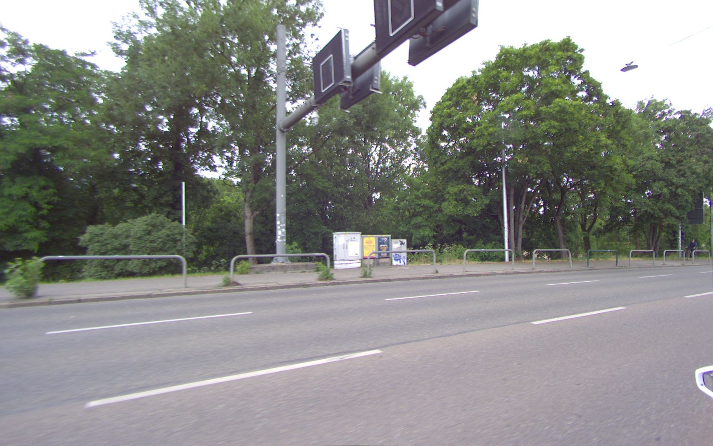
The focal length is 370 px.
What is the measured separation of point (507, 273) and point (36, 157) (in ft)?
74.2

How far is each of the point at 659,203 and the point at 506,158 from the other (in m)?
17.1

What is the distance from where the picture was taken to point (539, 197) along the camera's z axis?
2944 cm

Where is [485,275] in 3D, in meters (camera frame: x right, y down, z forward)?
(4.59, 1.74, 13.32)

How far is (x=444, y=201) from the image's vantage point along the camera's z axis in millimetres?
22628

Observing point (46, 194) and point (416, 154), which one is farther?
point (416, 154)

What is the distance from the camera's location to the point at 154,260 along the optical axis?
40.9 ft

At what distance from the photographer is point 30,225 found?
1752cm

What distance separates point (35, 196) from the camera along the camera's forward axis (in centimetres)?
1735

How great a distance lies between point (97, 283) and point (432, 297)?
342 inches

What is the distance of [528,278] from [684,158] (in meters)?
24.2

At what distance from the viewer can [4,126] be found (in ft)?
60.3

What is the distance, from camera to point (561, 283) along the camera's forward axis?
10.8 m

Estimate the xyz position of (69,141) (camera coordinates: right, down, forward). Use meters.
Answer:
(-13.49, -3.79, 17.03)

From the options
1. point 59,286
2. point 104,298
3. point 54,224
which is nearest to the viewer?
point 104,298

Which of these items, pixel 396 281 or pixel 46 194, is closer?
pixel 396 281

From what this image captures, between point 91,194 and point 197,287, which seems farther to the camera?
point 91,194

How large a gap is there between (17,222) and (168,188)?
6.73 metres

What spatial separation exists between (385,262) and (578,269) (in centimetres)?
863

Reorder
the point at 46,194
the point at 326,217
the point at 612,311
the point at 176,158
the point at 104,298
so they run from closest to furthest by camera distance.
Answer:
the point at 612,311 < the point at 104,298 < the point at 46,194 < the point at 176,158 < the point at 326,217

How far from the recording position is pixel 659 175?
1175 inches

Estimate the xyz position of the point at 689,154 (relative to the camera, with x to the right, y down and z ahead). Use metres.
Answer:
(24.91, -5.16, 27.62)

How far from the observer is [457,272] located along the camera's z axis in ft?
45.6
